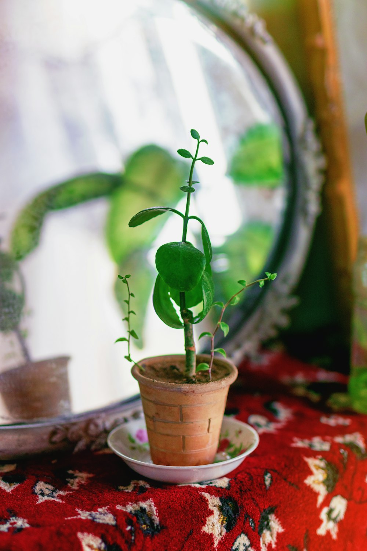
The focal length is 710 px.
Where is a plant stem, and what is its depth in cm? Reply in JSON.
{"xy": [183, 300], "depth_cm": 67.3}
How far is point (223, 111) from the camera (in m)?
0.939
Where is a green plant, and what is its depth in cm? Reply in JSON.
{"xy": [186, 275], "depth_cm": 62.2}
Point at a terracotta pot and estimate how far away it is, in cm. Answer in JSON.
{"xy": [183, 413], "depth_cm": 66.2}
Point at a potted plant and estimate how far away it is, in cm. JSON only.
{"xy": [187, 374], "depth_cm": 68.8}
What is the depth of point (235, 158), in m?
0.946
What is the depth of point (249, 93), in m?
0.954
